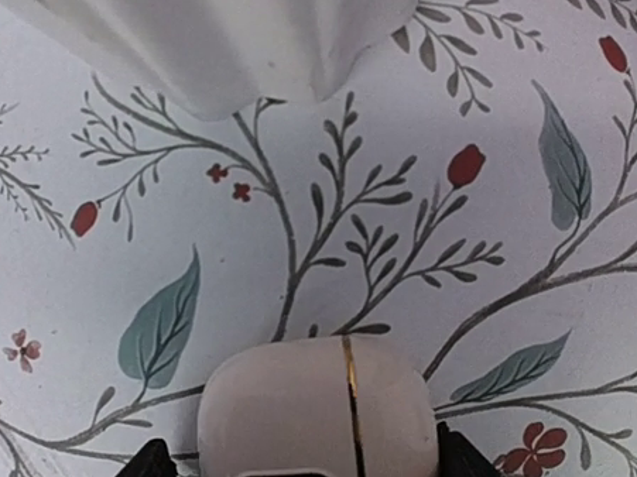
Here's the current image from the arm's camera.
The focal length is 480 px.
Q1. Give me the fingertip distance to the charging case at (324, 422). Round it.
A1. ~2 cm.

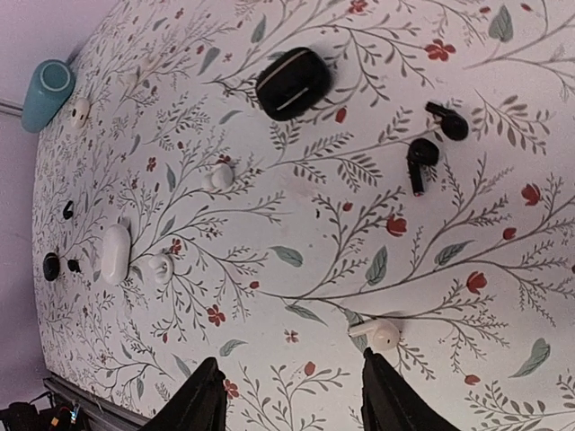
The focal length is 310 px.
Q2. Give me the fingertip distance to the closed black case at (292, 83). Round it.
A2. ~17 cm.

